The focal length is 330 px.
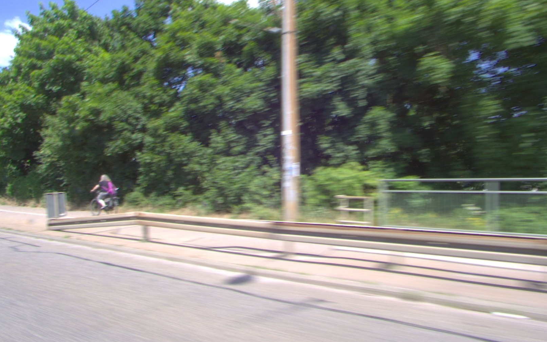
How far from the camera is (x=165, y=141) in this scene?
14.1 metres

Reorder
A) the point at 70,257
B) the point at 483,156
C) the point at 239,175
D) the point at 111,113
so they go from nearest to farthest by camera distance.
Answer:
the point at 70,257, the point at 483,156, the point at 239,175, the point at 111,113

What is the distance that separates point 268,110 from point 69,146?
32.5 ft

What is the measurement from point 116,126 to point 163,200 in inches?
153

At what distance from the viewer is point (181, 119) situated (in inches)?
553

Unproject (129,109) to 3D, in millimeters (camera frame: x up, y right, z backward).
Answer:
(2584, -6348, -15011)

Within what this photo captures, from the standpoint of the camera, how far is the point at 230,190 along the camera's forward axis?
12017 millimetres

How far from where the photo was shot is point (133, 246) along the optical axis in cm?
801

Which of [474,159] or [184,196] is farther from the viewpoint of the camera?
[184,196]

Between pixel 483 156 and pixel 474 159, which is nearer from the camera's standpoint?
pixel 483 156

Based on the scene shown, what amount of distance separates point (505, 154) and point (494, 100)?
1521 mm

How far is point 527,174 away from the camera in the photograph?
9491mm

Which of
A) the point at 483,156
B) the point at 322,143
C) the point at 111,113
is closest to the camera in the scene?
the point at 483,156

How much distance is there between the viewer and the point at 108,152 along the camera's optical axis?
14993 millimetres

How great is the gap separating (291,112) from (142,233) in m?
5.69

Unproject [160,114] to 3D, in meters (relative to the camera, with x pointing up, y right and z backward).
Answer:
(2.40, -4.97, -14.98)

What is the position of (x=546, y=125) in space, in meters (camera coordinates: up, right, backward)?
(1.15, 7.16, -8.62)

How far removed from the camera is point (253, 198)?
11.6 metres

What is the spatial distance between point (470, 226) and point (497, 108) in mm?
3160

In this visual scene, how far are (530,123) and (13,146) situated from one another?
23985 millimetres

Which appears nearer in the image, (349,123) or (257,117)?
(349,123)

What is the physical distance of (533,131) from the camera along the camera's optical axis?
908 cm

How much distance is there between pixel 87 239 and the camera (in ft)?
29.4
